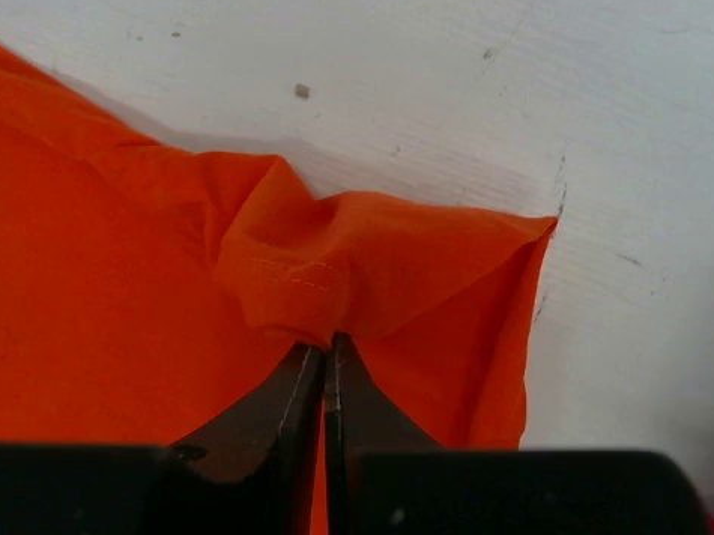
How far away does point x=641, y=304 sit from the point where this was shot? 0.231 meters
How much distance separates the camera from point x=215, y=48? 0.234 meters
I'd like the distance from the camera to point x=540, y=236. 0.226 meters
